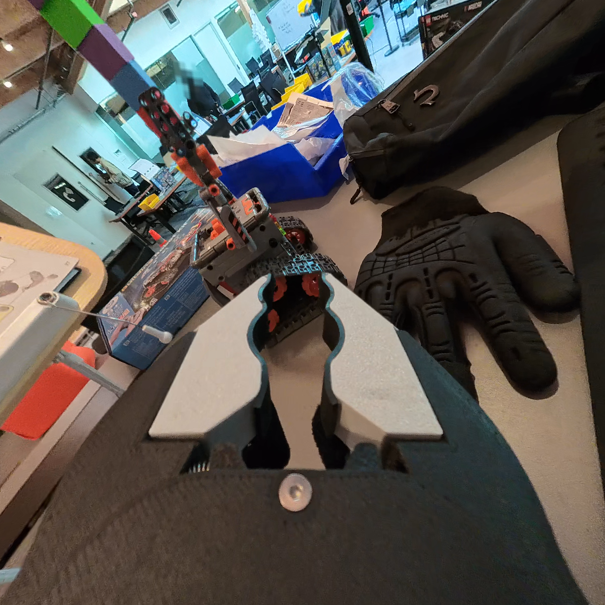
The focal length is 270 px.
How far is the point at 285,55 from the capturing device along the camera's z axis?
4.979 m

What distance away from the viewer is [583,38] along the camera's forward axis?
0.243 meters

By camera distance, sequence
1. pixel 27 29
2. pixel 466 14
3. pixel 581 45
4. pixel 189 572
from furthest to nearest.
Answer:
pixel 27 29 > pixel 466 14 > pixel 581 45 > pixel 189 572

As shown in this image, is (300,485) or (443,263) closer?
(300,485)

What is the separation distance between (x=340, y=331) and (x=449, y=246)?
0.563ft

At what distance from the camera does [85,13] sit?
7.94 inches

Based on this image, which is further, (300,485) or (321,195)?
(321,195)

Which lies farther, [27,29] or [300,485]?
[27,29]

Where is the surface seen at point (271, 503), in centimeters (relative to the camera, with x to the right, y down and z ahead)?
(-0.5, 3.6, 4.7)

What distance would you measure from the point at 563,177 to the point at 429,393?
0.280 meters

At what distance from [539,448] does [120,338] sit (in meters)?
0.476

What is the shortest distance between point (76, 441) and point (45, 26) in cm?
716.0

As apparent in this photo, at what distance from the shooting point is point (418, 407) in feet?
0.225

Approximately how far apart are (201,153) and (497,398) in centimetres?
25.9

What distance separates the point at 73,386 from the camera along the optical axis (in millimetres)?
1367

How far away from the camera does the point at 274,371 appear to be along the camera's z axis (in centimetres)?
28.2

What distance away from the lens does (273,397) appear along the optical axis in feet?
0.858

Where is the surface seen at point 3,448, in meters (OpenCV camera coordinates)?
(-1.744, 0.856, 1.538)

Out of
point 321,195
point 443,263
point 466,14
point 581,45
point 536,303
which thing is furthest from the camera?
point 466,14

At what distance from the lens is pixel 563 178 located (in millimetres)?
233

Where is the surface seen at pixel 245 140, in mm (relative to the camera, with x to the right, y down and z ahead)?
(-103, -292, 489)

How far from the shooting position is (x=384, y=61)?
4029 mm
